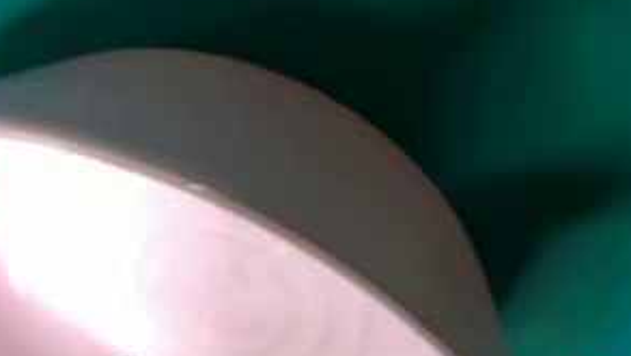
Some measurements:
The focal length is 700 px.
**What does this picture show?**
A close-up of a pale, curved object that looks like a bowl or cup, with a brightly lit inside and a shaded outside, against a blurry green background.

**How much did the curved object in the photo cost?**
Can't tell from the photo.

**Need depth of the white bowl near (95, 255) from the camera. [cm]**
13.0 cm

**Using depth, how far is pixel (380, 33) from the white bowl near (95, 255) in cm?**
6.6 cm

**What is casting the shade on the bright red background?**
The background is green, not red.

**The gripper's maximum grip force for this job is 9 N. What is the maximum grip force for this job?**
9 N

